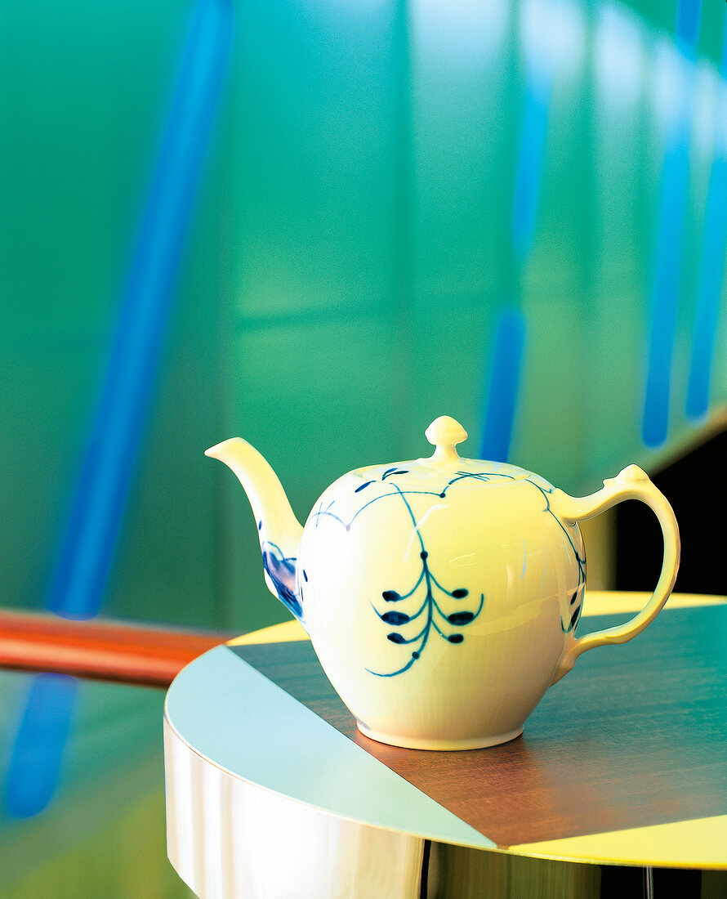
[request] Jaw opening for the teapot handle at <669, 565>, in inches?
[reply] About 2.6 in, judging by the image.
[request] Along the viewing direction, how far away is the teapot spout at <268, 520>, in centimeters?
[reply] 80.3 cm from the camera.
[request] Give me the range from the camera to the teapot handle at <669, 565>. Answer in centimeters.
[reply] About 74.5 cm.
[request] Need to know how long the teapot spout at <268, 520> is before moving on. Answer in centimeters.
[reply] I'd put the teapot spout at <268, 520> at 10.7 cm.
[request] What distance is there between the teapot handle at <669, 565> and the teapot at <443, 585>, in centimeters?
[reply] Estimated: 11.9 cm.
